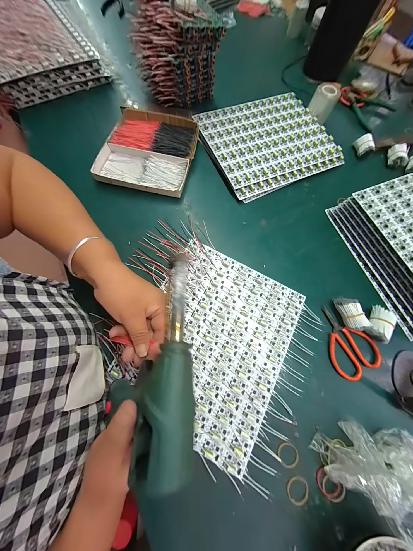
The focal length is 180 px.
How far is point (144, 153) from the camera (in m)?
0.39
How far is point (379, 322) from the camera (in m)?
0.29
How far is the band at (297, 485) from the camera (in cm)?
24.0
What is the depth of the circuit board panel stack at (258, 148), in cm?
42.9
